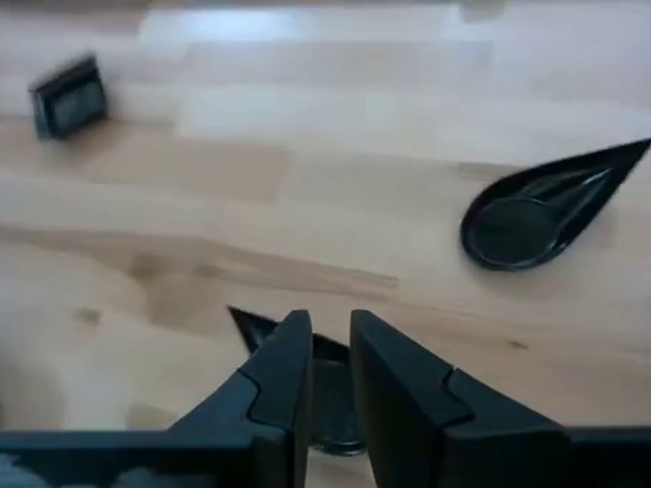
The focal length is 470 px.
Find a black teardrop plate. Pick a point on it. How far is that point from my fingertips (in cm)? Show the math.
Where the fingertips would meet: pixel (341, 334), depth: about 10.9 cm
Black teardrop plate: pixel (538, 207), depth: about 23.2 cm
Forward = object depth - fingertip depth = 23.2 - 10.9 = 12.3 cm
Right of the fingertips: about 11.0 cm
Down from the fingertips: about -4.2 cm
Total distance = sqrt(forward^2 + right^2 + down^2) = sqrt(12.3^2 + 11.0^2 + (-4.2)^2) = 17.0 cm
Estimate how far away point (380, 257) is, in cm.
26.0
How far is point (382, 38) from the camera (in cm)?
31.2
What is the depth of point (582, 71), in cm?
26.5
